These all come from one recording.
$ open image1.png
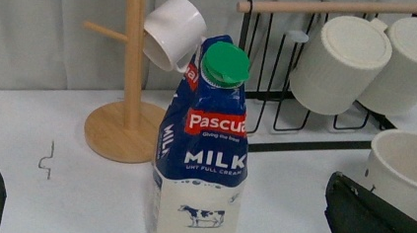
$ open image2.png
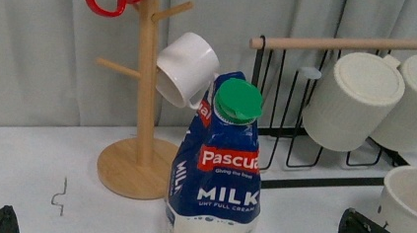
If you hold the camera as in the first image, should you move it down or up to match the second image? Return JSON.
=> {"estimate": "up"}
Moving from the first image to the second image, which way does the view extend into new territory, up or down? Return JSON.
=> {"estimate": "up"}
